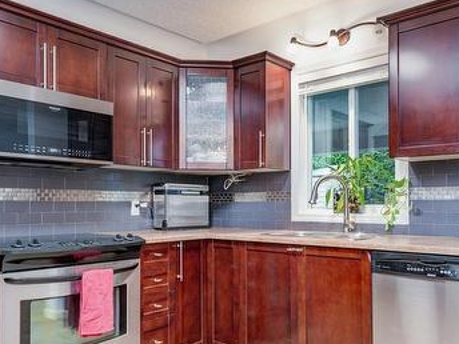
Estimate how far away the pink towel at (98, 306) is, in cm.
232.8
